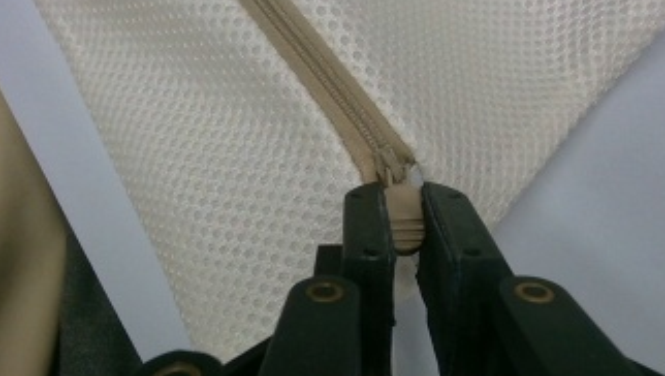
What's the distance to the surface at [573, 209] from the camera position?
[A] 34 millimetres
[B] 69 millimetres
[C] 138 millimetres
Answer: [C] 138 millimetres
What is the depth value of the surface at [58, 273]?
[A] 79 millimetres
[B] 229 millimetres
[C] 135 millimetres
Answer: [B] 229 millimetres
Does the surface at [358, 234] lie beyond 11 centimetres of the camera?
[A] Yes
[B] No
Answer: [B] No
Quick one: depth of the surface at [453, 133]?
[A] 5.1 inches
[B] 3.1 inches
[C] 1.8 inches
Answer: [A] 5.1 inches
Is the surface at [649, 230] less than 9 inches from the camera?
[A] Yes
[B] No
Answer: [A] Yes
